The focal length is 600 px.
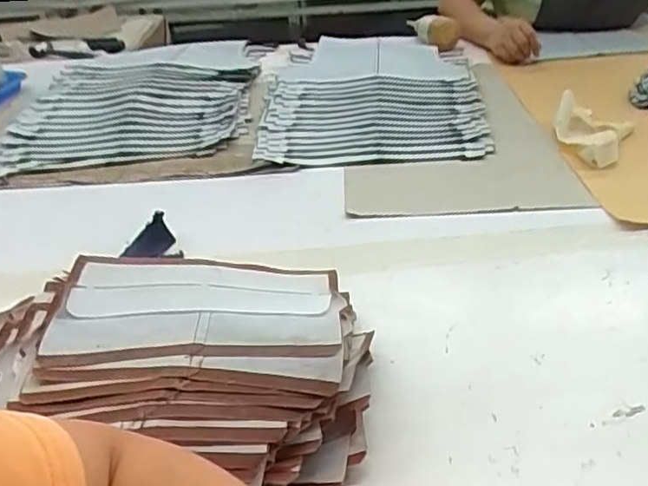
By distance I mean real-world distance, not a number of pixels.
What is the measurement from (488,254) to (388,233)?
5.37 inches

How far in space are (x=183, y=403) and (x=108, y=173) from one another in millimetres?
546

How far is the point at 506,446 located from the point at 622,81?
84.5 cm

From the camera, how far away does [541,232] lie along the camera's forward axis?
0.713 meters

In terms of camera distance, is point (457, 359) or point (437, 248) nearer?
point (457, 359)

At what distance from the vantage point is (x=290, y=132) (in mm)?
989

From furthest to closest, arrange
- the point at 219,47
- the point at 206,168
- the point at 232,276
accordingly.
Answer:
the point at 219,47 > the point at 206,168 > the point at 232,276

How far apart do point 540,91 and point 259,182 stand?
1.829 ft

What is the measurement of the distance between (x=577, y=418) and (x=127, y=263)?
16.21 inches

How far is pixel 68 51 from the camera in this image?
134.6cm

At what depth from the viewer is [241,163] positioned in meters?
0.923

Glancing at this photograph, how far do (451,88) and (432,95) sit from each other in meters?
0.049

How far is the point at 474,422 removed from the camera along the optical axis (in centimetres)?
50.2

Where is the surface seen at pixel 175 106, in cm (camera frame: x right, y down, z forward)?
(-25.1, -23.2, 104.4)

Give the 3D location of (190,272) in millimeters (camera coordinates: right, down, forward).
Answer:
(-119, 27, 549)

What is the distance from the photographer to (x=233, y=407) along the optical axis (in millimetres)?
435

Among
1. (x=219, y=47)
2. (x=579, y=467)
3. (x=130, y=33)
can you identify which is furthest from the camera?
(x=130, y=33)

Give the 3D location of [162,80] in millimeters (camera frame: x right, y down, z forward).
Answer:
(-268, -271, 1022)

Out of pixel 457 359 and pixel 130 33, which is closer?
pixel 457 359

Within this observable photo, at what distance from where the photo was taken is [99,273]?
543 mm

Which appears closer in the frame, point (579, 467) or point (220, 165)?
point (579, 467)

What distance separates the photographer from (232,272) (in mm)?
557

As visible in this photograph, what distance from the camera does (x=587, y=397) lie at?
50.3 cm
